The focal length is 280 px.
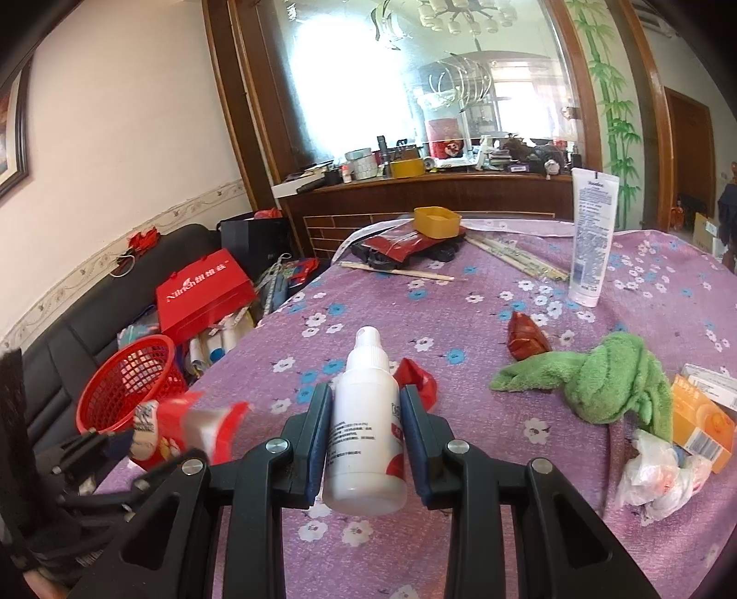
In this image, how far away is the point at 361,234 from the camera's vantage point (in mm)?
508

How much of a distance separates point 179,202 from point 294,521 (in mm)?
1577

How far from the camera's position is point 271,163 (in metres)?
1.094

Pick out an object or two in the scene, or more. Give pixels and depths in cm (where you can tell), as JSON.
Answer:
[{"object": "green cloth", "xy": [607, 382]}, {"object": "white tube", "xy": [589, 231], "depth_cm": 22.7}, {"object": "small white bottle", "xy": [366, 433], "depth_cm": 8.8}, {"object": "dark red wrapper", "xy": [528, 341], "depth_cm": 19.4}, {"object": "orange box", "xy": [700, 424]}, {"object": "crumpled white bag", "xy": [658, 475]}]

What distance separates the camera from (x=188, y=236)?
1.096 meters

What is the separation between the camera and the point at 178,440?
5.36 inches

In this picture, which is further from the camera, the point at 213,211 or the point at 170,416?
the point at 213,211

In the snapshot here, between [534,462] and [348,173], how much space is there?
1.034 metres

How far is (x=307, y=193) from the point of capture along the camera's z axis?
3.404 ft

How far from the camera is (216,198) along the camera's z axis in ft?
4.446

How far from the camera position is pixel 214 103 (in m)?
1.137

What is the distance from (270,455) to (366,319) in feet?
0.903

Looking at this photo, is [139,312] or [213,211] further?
[213,211]

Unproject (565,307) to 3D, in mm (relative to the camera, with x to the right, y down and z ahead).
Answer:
(231, -13, 263)

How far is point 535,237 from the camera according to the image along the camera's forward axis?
42.9 centimetres

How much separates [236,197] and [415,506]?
1738mm

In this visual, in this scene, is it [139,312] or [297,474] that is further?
[139,312]

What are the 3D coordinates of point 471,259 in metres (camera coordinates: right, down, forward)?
(0.170, -0.093, 0.416)
